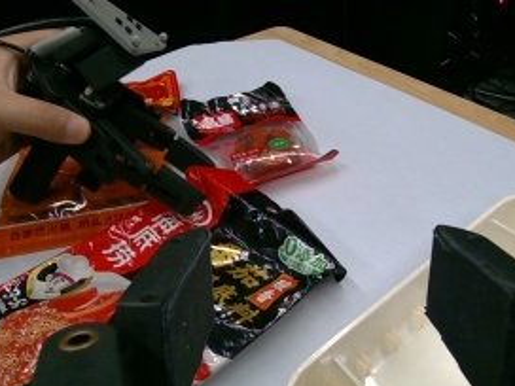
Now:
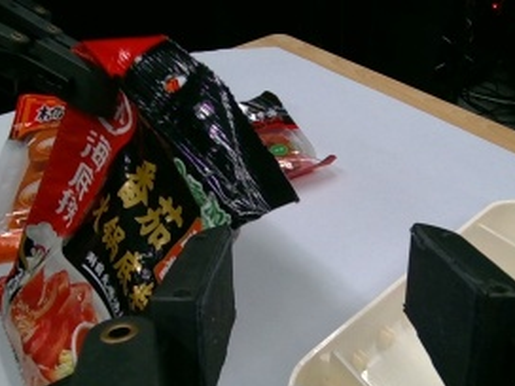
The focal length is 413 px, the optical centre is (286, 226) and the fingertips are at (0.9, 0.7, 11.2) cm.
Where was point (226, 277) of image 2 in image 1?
[201, 280]
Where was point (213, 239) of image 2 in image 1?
[188, 241]
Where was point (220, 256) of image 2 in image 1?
[194, 258]
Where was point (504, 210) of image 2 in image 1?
out of view
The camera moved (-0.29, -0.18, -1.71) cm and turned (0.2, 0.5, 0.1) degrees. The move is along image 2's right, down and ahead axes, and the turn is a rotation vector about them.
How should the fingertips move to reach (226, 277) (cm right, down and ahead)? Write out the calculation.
Match in image 1: (201, 280)
Lens distortion: small
Without the rotation = (201, 280) rotated by (-0.2, -0.5, -0.1) degrees = (197, 282)
Parallax in x = 197 - 226 = -29 px
Pixels from centre = 197 - 286 = -89 px
Depth = (focal length * move right - pixels from centre * move ahead) / parallax = (413 * (-0.29) - (-89) * (-1.71)) / (-29) = (-119.77 - 152.19) / (-29) = -271.96 / (-29) = 9.4 cm
Right of the camera = (x - centre x) * depth / focal length = (226 - 286) * 9.4 / 413 = -1.4 cm
Down from the camera = (y - centre y) * depth / focal length = (277 - 226) * 9.4 / 413 = 1.2 cm
Offset = (right, down, depth) - fingertips = (-1.4, 1.2, 9.4) - (0.9, 0.7, 11.2) = (-2.3, 0.5, -1.8) cm
Would closing now pinch that exact spot? maybe
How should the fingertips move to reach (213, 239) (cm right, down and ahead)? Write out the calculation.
Match in image 1: (188, 241)
Lens distortion: small
Without the rotation = (188, 241) rotated by (-0.2, -0.5, -0.1) degrees = (184, 243)
Parallax in x = 184 - 213 = -29 px
Pixels from centre = 184 - 286 = -102 px
Depth = (focal length * move right - pixels from centre * move ahead) / parallax = (413 * (-0.29) - (-102) * (-1.71)) / (-29) = (-119.77 - 174.42) / (-29) = -294.19 / (-29) = 10.1 cm
Right of the camera = (x - centre x) * depth / focal length = (213 - 286) * 10.1 / 413 = -1.8 cm
Down from the camera = (y - centre y) * depth / focal length = (239 - 226) * 10.1 / 413 = 0.3 cm
Offset = (right, down, depth) - fingertips = (-1.8, 0.3, 10.1) - (0.9, 0.7, 11.2) = (-2.7, -0.4, -1.1) cm
Would closing now pinch that exact spot? maybe
